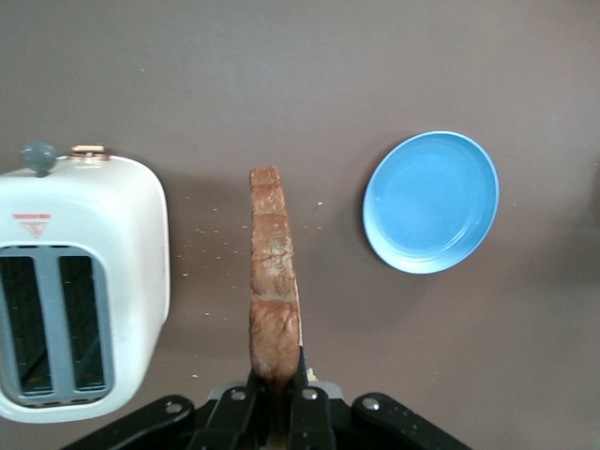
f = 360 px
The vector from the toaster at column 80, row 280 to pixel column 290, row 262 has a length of 24.9 centimeters.
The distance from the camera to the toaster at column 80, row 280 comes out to 31.1 centimeters.
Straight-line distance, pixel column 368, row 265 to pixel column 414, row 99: 23.4 centimeters.
